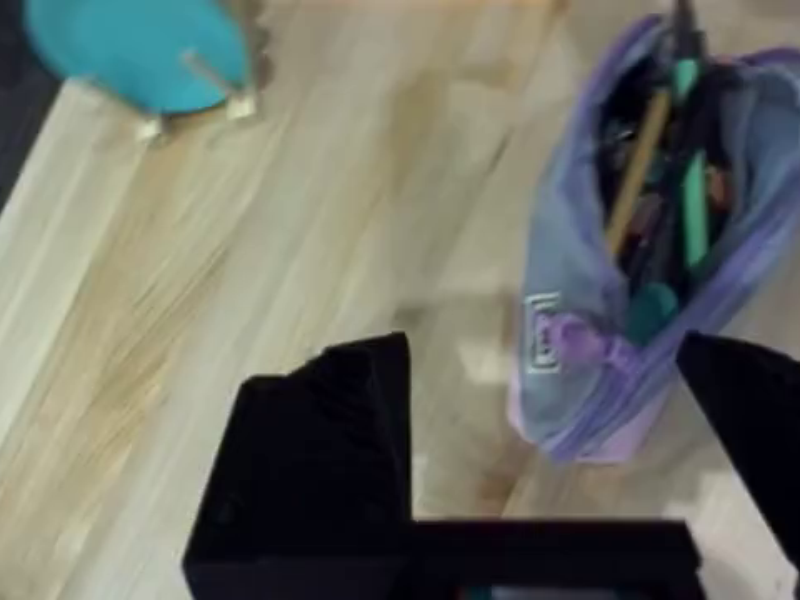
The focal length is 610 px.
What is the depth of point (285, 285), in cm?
38.6
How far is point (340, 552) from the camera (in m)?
0.107
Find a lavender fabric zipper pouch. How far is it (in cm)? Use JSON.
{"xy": [595, 375], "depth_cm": 26.2}
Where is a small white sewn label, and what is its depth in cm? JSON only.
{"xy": [542, 302], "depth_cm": 30.2}
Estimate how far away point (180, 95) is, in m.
0.391
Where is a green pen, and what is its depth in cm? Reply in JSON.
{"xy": [687, 35], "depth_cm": 29.7}
